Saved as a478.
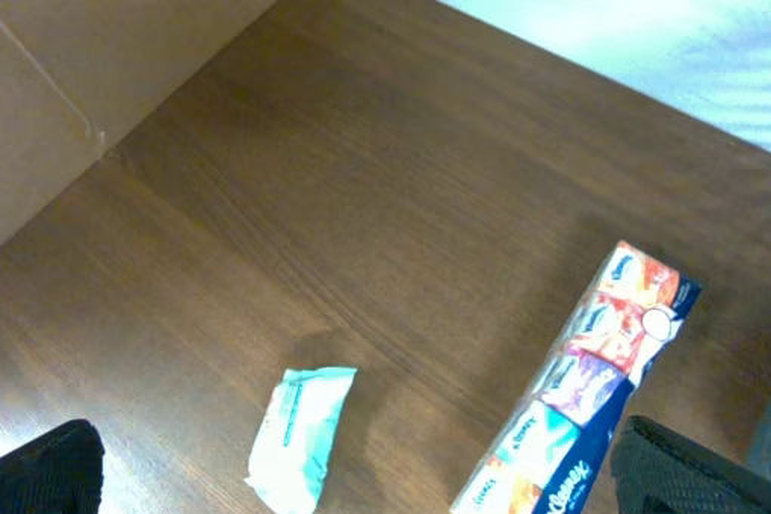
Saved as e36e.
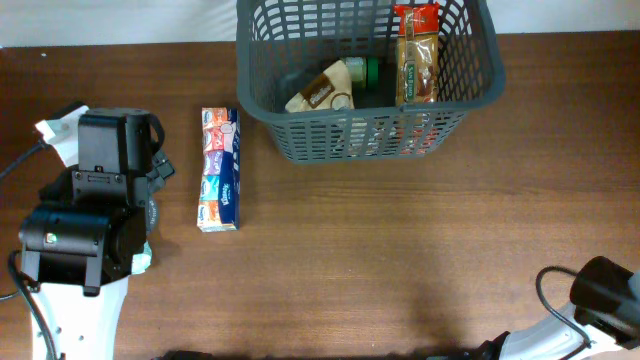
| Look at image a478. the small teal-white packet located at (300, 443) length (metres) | 0.11 |
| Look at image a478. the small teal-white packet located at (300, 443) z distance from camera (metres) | 0.39 |
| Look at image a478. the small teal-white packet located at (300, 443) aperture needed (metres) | 0.06 |
